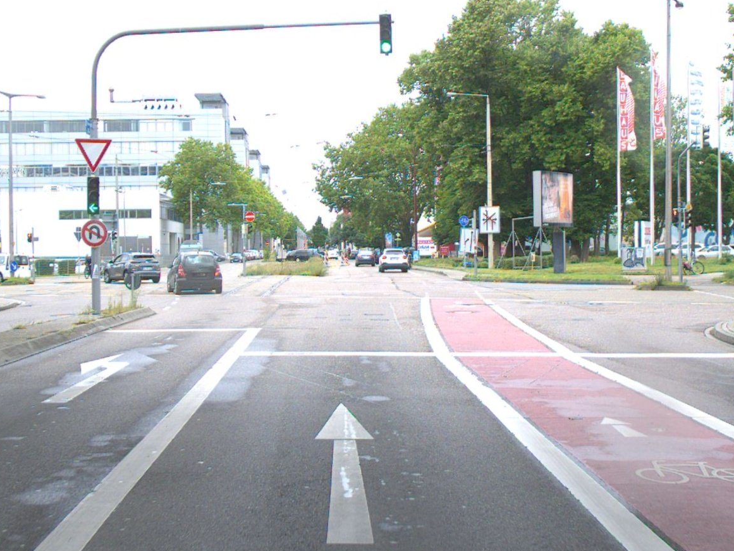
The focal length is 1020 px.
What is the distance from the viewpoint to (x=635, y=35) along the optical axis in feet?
257

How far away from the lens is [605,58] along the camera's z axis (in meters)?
75.2

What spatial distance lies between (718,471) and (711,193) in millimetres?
68600

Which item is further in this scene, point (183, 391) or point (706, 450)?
point (183, 391)

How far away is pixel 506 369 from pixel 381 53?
10.3 metres

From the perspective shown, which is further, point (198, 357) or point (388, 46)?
point (388, 46)

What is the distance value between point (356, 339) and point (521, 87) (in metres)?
64.7

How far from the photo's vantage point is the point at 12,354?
14.7 meters

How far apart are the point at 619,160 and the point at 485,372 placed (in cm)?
6643

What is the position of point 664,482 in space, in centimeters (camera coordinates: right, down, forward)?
(205, 136, 709)

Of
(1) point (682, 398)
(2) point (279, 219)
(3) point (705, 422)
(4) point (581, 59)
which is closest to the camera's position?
(3) point (705, 422)

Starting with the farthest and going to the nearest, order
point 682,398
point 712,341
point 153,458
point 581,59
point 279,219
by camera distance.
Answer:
point 581,59 → point 279,219 → point 712,341 → point 682,398 → point 153,458

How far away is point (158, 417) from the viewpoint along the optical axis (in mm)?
9901

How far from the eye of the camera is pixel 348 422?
374 inches

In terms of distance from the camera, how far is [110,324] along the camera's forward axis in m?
21.1

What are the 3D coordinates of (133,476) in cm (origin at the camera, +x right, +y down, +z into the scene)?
(-166, 136, 727)

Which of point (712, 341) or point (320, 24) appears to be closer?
point (712, 341)

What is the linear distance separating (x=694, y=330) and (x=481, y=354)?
20.0ft

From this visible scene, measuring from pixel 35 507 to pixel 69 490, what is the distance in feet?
1.24

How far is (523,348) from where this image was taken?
16520mm

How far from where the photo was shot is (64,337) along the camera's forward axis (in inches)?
691

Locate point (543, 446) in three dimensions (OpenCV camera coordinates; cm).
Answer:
(145, 134, 843)

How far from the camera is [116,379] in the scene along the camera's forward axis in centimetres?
1296
